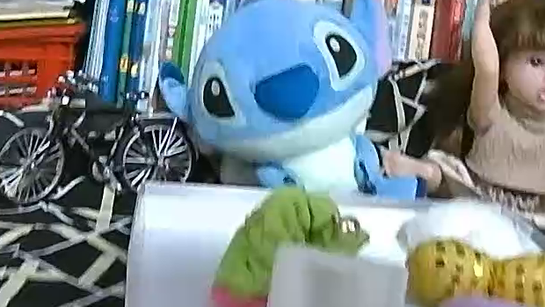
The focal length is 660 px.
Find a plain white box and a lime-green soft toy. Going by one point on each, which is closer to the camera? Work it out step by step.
Plain white box: at (185, 225), depth ≈ 47.8 cm
Lime-green soft toy: at (293, 213), depth ≈ 35.4 cm
Comparison: 35.4 < 47.8
Closer to the camera: lime-green soft toy
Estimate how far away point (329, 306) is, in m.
0.321
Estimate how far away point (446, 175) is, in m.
0.600
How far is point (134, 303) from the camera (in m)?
0.317
